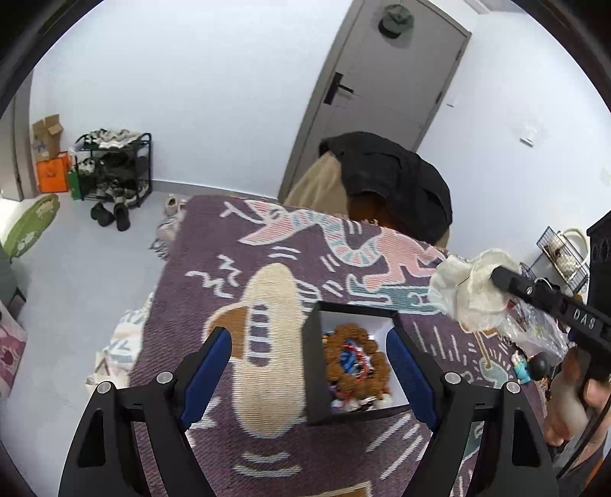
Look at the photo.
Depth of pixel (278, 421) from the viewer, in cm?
about 18.6 centimetres

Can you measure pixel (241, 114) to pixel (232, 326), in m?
about 1.477 metres

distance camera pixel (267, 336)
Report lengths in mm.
about 250 millimetres

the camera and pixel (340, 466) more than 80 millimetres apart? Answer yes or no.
yes

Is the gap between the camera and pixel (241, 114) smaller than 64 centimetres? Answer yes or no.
no

